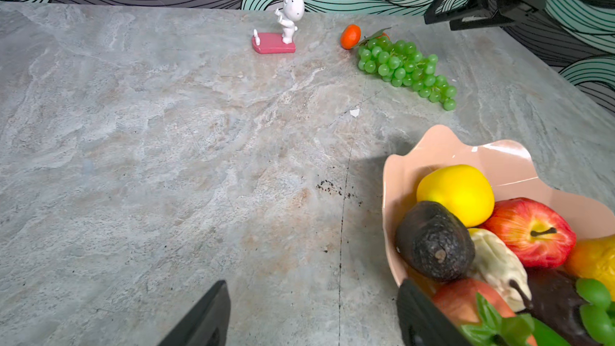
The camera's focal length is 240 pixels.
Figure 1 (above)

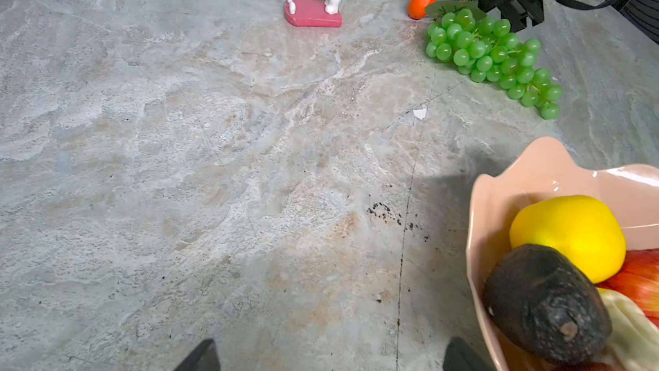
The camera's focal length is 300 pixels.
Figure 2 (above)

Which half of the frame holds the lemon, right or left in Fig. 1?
Right
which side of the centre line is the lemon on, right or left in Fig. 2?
Right
